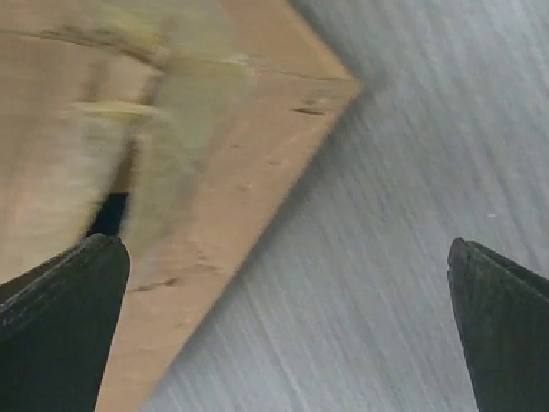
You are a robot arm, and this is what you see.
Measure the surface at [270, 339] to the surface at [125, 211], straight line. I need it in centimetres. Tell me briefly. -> About 15 centimetres, straight-line.
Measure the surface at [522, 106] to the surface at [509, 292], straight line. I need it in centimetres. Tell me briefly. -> About 12 centimetres, straight-line.
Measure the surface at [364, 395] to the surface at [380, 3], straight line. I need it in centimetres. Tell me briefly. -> About 19 centimetres, straight-line.
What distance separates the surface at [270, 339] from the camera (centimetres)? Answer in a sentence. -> It's 32 centimetres away.
